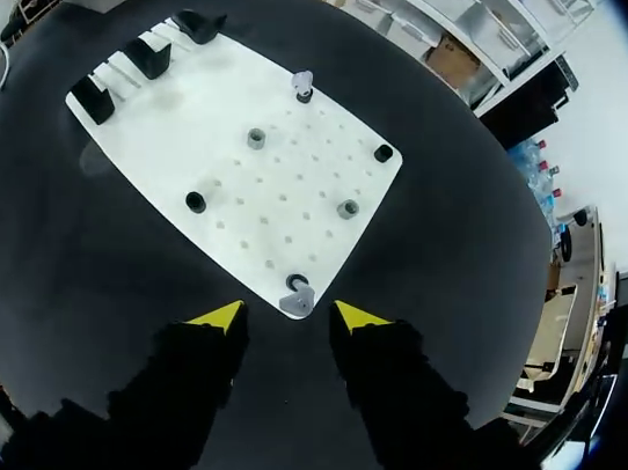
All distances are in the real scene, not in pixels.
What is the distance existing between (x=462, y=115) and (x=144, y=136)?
36.0 centimetres

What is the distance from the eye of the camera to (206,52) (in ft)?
0.533

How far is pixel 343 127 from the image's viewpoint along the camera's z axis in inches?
7.31

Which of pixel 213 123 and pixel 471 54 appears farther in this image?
pixel 471 54

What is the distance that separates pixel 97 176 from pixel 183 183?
8.0 cm

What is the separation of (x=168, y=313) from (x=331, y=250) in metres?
0.118

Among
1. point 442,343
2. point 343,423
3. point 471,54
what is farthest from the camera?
point 471,54

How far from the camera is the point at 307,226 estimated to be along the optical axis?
0.164 meters

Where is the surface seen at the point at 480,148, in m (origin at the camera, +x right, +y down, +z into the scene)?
(0.221, -0.108, 0.254)

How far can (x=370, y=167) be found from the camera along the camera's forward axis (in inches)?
7.34

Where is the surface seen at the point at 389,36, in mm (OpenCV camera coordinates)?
(481, -1165, 1050)

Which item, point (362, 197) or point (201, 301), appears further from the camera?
point (362, 197)

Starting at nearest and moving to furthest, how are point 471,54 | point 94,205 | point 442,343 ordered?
point 94,205, point 442,343, point 471,54

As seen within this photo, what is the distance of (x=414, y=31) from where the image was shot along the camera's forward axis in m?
0.932

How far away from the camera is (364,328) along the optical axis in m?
0.088

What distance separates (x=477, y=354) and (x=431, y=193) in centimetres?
18.6

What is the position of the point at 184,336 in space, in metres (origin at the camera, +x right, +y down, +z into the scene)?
(-0.047, 0.039, 0.077)

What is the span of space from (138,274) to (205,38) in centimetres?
21.0

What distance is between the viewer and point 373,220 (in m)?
0.185

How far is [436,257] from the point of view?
0.652 ft

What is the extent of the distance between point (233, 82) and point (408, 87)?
0.195 m

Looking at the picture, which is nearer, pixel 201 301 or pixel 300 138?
pixel 201 301

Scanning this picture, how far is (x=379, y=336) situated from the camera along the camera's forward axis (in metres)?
0.084
